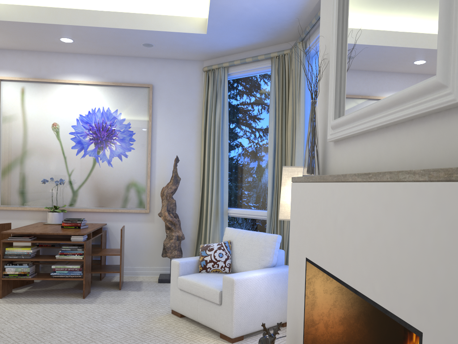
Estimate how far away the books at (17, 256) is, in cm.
365.3
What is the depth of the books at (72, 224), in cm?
400.7
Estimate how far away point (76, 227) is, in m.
4.003
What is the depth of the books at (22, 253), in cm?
365.8
